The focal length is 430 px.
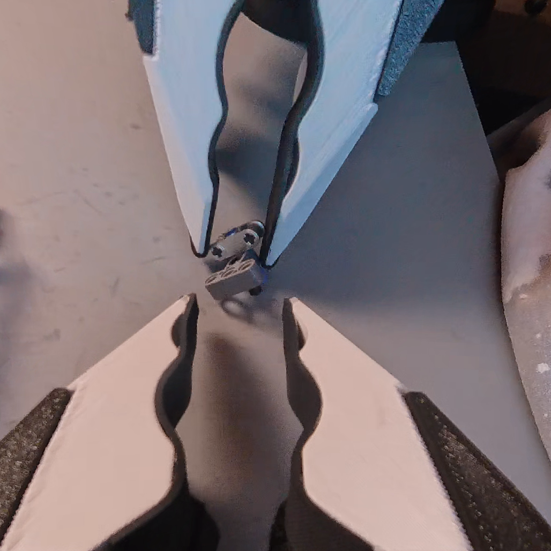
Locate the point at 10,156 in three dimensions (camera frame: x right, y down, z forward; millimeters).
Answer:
(-103, -43, 170)

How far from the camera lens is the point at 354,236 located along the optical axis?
20.7 cm

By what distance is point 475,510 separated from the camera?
0.067 m

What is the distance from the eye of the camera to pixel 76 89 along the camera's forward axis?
196 mm

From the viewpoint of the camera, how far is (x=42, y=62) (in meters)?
0.196

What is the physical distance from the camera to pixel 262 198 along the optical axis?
0.200 metres

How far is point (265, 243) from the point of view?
0.165 metres

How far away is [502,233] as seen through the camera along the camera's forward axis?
23.1cm

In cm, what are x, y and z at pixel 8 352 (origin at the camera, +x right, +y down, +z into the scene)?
(-8.9, 2.7, 13.5)

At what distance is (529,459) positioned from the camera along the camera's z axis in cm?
17.9

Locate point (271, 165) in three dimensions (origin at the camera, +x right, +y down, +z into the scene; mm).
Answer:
(-4, -47, 211)

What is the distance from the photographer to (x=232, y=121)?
21.6cm
